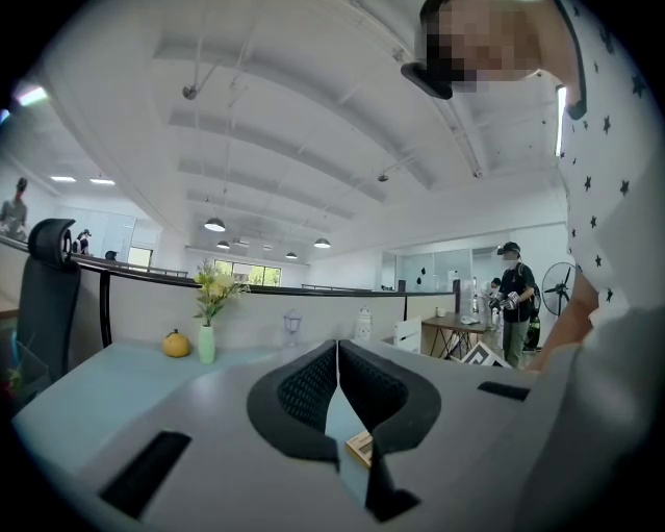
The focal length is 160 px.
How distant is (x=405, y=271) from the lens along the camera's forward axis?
5343mm

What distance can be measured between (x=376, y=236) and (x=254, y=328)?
4.683 metres

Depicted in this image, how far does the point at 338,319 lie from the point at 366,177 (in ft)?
12.646

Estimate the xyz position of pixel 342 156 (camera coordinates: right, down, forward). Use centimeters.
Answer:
(22.1, -236.6, 299.1)

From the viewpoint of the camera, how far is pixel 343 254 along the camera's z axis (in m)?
5.654

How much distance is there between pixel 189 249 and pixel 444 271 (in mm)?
8554

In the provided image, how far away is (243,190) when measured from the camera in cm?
385.2

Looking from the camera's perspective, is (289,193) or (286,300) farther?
(289,193)

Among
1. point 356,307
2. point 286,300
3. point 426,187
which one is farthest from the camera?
point 426,187

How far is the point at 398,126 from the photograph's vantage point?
200.4 centimetres

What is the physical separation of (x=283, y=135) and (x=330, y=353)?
3658 mm

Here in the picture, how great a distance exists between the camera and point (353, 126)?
194.3 centimetres

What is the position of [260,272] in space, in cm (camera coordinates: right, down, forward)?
(-235.3, 20.6, 489.7)

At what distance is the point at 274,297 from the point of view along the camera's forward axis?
654mm

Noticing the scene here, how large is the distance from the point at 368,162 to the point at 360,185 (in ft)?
2.223

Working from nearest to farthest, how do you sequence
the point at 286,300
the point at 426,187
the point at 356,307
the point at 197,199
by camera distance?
the point at 286,300 < the point at 356,307 < the point at 426,187 < the point at 197,199

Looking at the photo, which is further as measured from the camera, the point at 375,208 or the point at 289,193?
the point at 375,208

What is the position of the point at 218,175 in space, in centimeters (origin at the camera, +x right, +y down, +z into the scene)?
(-291.6, -230.4, 316.1)

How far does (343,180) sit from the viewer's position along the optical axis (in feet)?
11.771

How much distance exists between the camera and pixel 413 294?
4.402 ft

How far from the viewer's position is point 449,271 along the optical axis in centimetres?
407.3

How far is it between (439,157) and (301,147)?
2.818 m

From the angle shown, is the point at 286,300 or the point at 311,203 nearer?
the point at 286,300
